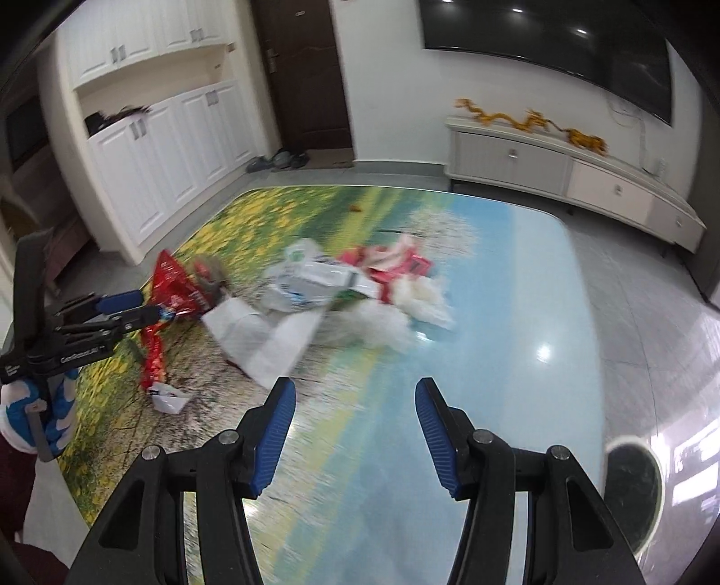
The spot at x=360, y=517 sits 13.4 cm from the camera.
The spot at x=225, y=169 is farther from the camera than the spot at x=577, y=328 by 169.3 cm.
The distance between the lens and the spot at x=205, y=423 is 18.6 cm.
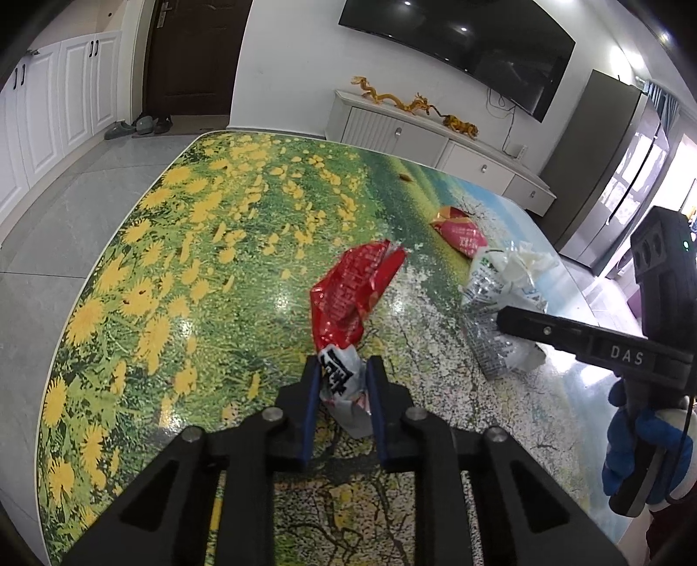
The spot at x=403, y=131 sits 118.5 cm from the camera.
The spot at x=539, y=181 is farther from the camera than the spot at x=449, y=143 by 23.4 cm.
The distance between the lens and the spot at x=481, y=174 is 142.2 cm.
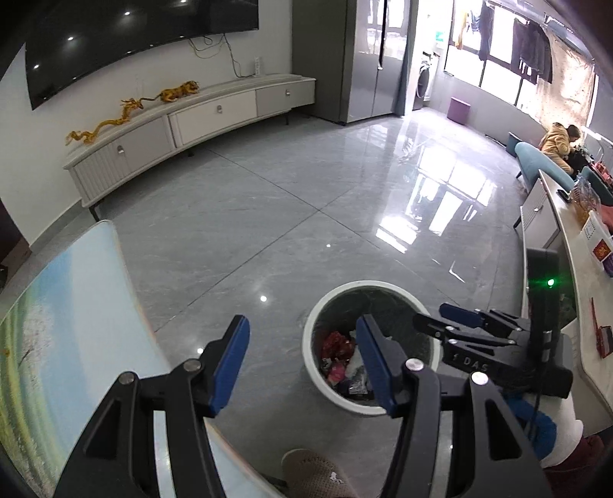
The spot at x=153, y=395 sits 6.4 cm from the camera.
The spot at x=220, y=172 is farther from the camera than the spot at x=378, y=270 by 37.8 cm.
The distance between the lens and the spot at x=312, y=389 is 54.0 cm.
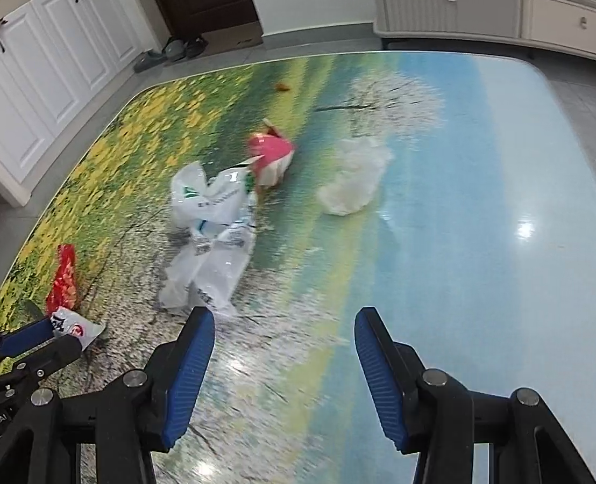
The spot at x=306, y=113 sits 29.5 cm from the camera.
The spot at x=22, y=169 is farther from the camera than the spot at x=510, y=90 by 102.7 cm.
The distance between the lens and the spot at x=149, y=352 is 18.8 cm.
